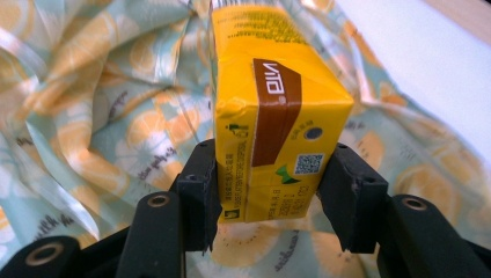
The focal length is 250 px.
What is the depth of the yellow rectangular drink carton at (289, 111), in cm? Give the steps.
Actual size ≈ 3.9 cm
Edges: (216, 114), (349, 110)
Apparent size = √((349 - 216)² + (114 - 110)²) = 133 px
Depth = focal length × actual size / apparent size = 250 × 3.9 / 133 = 7.3 cm
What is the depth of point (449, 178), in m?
0.162
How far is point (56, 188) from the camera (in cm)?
11.2
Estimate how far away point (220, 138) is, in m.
0.077
